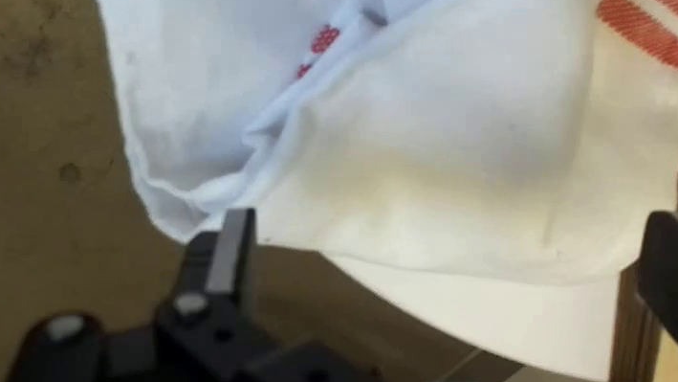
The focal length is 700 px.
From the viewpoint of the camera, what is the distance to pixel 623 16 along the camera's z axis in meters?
0.212

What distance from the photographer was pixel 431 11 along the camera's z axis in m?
0.162

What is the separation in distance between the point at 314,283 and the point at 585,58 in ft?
3.693

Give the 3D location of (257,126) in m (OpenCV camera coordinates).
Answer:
(-0.024, -0.019, 0.202)

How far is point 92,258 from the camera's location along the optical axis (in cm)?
112.9

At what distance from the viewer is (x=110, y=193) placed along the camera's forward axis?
1.059 m

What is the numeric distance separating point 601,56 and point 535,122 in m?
0.044

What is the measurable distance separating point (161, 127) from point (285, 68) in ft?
0.127

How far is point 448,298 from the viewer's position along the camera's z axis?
28.9 centimetres

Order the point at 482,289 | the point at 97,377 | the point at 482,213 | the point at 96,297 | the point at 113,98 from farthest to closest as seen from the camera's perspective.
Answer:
the point at 96,297, the point at 113,98, the point at 482,289, the point at 482,213, the point at 97,377

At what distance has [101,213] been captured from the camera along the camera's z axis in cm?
108.0

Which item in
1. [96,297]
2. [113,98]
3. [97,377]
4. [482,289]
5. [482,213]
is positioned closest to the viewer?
[97,377]

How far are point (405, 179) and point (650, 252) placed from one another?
6.5 cm

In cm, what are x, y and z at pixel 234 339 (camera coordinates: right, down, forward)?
(-1.5, 2.2, 10.4)

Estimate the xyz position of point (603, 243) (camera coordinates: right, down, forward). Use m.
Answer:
(0.083, 0.016, 0.223)

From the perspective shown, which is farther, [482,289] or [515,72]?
[482,289]

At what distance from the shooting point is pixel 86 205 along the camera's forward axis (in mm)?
1063

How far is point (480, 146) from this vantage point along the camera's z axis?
189mm

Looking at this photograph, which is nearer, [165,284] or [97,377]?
[97,377]

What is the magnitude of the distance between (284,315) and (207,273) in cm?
121.7

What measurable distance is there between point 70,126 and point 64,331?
3.085 ft

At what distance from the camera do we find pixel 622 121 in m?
0.219

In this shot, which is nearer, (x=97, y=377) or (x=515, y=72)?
(x=97, y=377)
